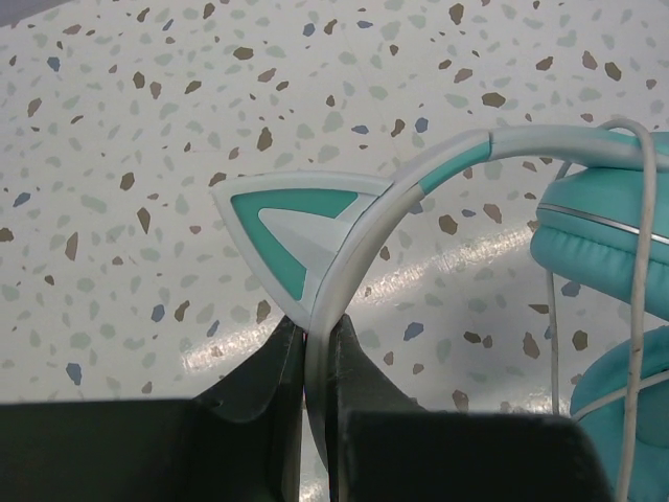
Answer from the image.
depth of the surface at (516, 267) ... 34.2 centimetres
depth of the surface at (345, 270) ... 12.0 centimetres
depth of the surface at (158, 321) ... 36.0 centimetres
depth of the surface at (522, 78) ... 38.0 centimetres
depth of the surface at (569, 24) ... 38.9 centimetres
